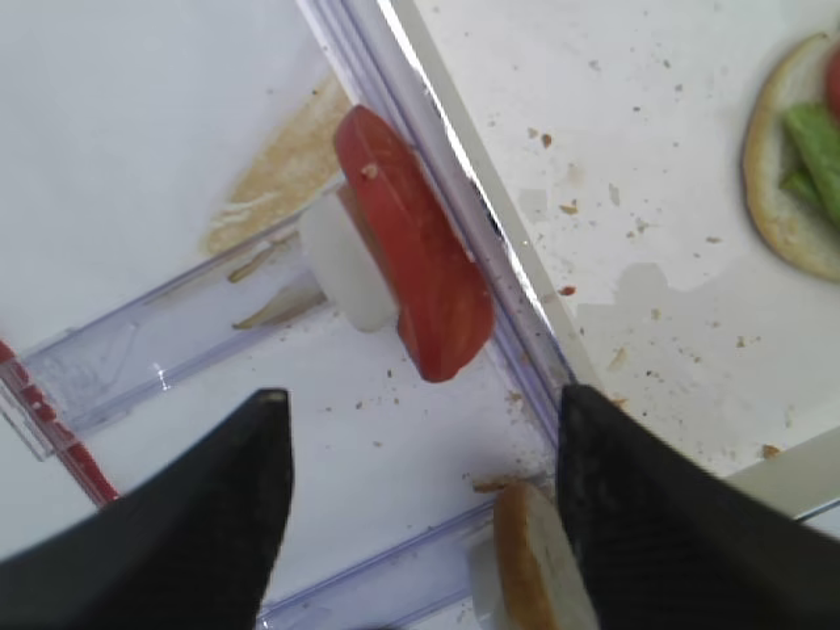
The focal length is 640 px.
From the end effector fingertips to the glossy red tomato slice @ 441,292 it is 6 cm.
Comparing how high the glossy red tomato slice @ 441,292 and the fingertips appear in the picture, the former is higher.
